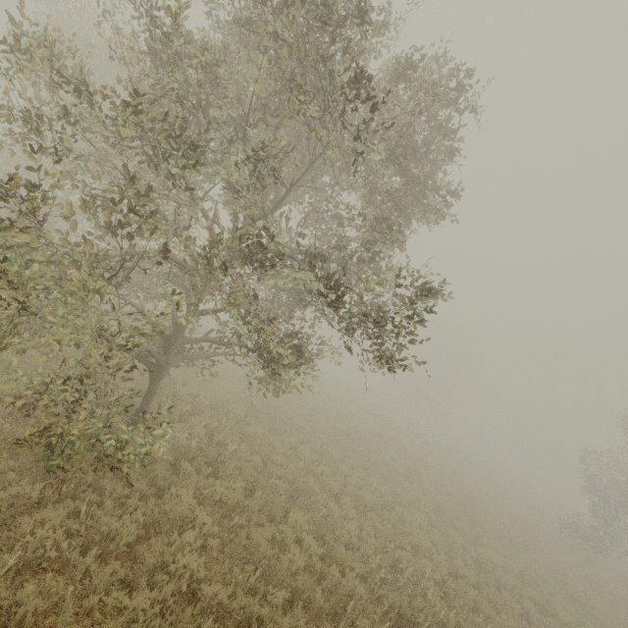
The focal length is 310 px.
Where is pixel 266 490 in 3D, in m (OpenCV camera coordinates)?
(-1.28, 4.74, 8.45)

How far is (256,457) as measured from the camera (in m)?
9.83

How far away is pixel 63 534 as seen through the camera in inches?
196

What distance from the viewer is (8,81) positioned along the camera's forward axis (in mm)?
4332

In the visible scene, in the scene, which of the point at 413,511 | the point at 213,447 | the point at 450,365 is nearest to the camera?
the point at 213,447

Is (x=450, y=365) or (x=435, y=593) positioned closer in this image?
(x=435, y=593)

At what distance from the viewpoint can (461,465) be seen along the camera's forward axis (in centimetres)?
2909

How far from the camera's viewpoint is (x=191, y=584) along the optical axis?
5.12 meters

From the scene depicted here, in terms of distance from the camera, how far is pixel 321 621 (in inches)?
241

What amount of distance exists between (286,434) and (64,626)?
993cm

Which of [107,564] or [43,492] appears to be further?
[43,492]

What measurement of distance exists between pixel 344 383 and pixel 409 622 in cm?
3486

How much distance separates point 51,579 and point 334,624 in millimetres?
5110

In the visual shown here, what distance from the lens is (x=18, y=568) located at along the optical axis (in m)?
4.24

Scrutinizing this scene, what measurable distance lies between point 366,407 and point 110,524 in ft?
92.8

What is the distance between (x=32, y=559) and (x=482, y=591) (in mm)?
11686

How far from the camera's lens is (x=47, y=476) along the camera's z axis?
17.6ft

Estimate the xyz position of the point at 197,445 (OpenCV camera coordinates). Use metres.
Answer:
(-3.36, 3.82, 9.09)

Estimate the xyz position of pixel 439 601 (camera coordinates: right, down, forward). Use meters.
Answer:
(3.08, 7.06, 7.72)

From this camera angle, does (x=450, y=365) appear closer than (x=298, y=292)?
No

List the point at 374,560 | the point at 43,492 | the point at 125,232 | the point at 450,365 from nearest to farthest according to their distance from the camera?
the point at 43,492 < the point at 374,560 < the point at 125,232 < the point at 450,365

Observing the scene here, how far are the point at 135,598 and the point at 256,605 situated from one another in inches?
73.7
